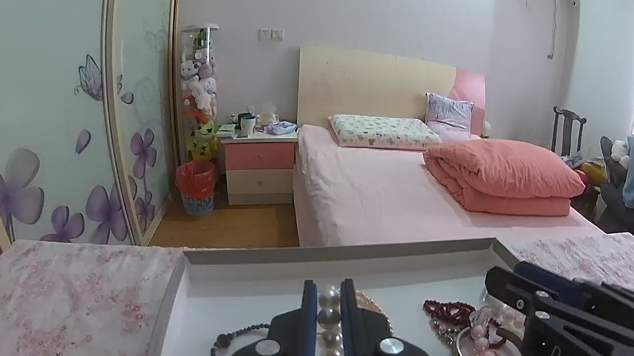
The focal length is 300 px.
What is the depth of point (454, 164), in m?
1.225
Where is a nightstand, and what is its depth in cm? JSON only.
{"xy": [260, 163], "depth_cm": 175.4}
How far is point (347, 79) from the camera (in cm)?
186.0
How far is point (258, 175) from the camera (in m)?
1.789
